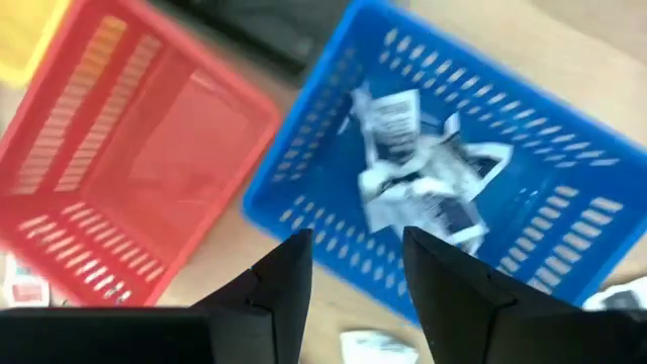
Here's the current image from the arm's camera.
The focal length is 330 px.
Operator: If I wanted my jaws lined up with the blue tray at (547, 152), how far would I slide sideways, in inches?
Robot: right 4.2
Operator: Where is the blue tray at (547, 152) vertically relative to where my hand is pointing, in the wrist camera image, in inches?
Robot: up 0.5
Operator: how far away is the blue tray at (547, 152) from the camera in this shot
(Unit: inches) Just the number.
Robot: 6.7
